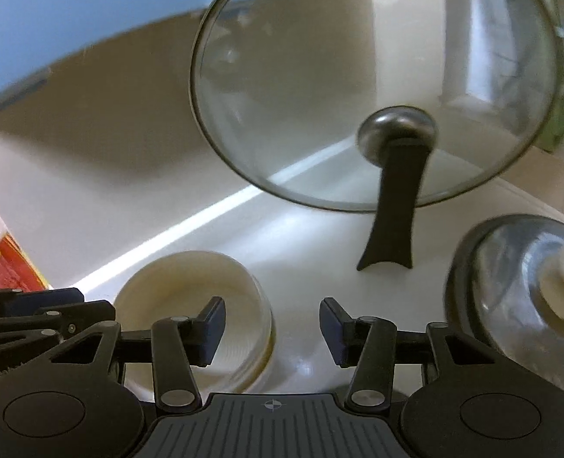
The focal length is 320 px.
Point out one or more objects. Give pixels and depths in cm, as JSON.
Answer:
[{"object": "small metal lid", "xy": [542, 287], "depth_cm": 16.8}]

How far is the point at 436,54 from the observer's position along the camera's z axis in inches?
12.42

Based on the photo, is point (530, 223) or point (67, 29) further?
point (530, 223)

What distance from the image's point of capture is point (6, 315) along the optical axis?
0.124 meters

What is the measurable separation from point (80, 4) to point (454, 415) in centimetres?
22.6

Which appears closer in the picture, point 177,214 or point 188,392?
point 188,392

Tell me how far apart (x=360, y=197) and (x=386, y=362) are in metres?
0.354

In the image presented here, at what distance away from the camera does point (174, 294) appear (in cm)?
25.2

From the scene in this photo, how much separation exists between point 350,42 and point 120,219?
33.5 cm

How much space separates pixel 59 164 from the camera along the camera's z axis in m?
0.222

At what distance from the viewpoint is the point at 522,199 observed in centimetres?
30.3

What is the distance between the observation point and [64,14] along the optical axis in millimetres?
118

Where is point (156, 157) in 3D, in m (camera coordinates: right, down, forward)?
(-0.116, -0.067, 0.281)

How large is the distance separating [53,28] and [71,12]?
0.014 m

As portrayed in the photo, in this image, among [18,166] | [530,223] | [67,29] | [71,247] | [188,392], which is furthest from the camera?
[71,247]

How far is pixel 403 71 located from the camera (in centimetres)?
36.7

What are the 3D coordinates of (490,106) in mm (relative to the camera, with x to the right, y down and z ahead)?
(270, -156, 332)

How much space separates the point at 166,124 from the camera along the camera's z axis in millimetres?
270
